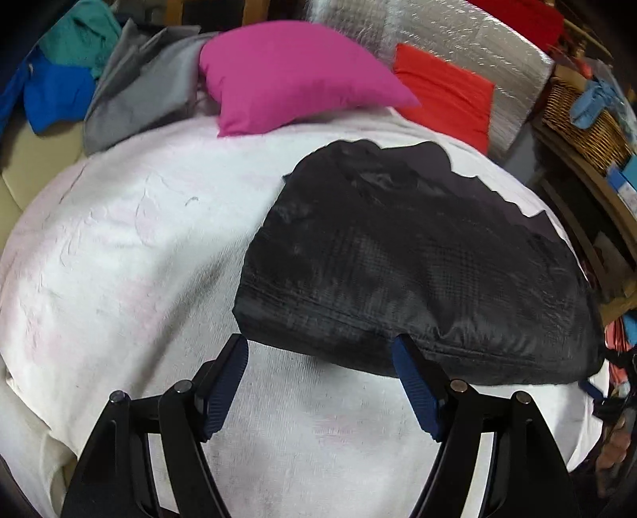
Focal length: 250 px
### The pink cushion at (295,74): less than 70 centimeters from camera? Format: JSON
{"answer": true}

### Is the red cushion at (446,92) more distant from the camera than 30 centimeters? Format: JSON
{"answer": true}

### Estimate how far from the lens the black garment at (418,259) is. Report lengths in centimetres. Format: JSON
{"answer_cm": 16.3}

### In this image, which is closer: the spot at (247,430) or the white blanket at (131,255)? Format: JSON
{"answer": "spot at (247,430)"}

